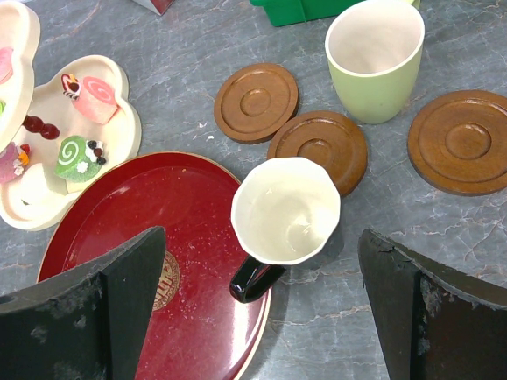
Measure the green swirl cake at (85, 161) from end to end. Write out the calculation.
Real size ≈ 5.8 cm
Edges: (59, 155), (103, 165)
Apparent size = sqrt((103 - 59)^2 + (165 - 155)^2) = 45 px
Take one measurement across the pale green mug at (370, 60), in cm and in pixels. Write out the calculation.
Real size ≈ 7.5 cm
Edges: (329, 69), (421, 51)
Apparent size = sqrt((421 - 329)^2 + (69 - 51)^2) = 94 px
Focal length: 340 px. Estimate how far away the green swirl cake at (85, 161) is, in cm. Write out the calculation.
Depth = focal length * real size / apparent size = 340 * 5.8 / 45 = 43.8 cm
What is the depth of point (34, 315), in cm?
6.6
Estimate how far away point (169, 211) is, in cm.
41.6
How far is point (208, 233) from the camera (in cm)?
39.1
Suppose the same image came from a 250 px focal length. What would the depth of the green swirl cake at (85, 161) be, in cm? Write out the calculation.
Depth = focal length * real size / apparent size = 250 * 5.8 / 45 = 32.2 cm
